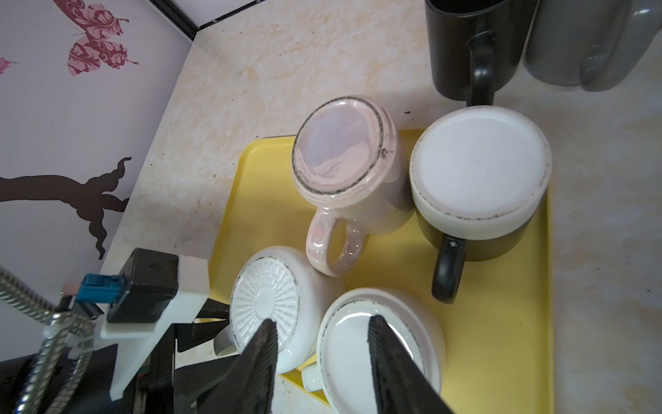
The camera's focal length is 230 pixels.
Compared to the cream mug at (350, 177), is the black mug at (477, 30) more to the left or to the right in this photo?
Right
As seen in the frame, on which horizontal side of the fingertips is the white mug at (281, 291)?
Left
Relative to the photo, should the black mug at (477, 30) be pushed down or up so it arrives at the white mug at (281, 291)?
Down
